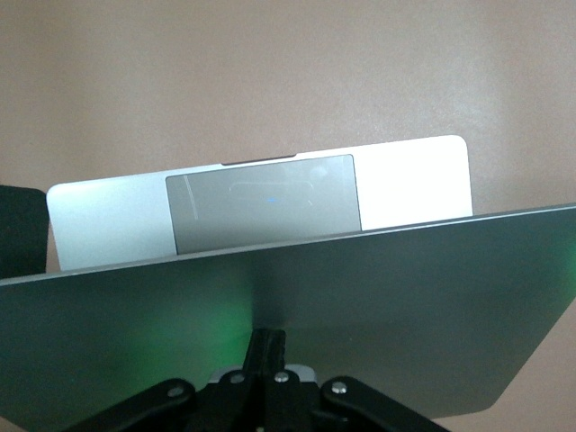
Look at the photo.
**what is distance between the surface at 309,148 and the surface at 333,71
Use meters.**
About 0.058 m

**How far from the surface at 453,57 is the surface at 476,401? Use meters.**
About 0.243 m

**How far away does the surface at 453,57 sit from the point where this was shot? Use meters.**
About 0.256 m

**What is the true 3D distance from the surface at 15,208 to the surface at 47,262? Use meters.**
About 0.045 m

**Please report the distance between the lens and the surface at 445,19. Use meters.**
About 0.254 m

**Tell me the distance from the viewpoint to the surface at 15,208. Use meters.**
About 0.251 m

